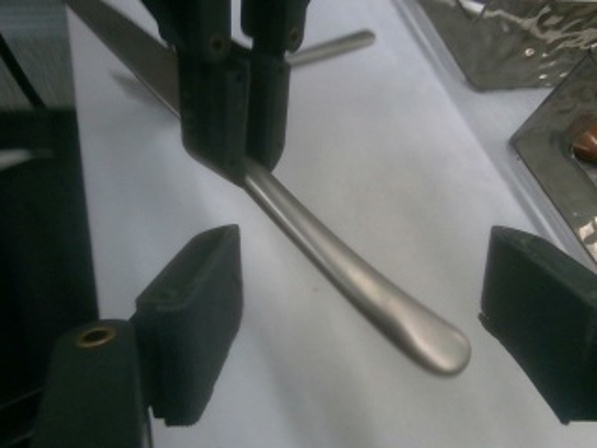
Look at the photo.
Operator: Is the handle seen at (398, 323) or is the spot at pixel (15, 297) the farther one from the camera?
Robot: That's the spot at pixel (15, 297).
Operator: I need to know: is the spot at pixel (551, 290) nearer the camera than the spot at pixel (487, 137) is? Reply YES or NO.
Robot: YES
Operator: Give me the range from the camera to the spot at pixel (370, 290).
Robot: It's roughly 13.8 cm from the lens.
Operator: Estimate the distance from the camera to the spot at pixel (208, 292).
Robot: 7.6 cm from the camera.
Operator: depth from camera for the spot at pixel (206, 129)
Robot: Roughly 13.1 cm from the viewpoint.
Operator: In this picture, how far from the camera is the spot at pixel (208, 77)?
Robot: 11.8 cm.
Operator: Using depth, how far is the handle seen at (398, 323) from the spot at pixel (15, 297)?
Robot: Roughly 17.5 cm.
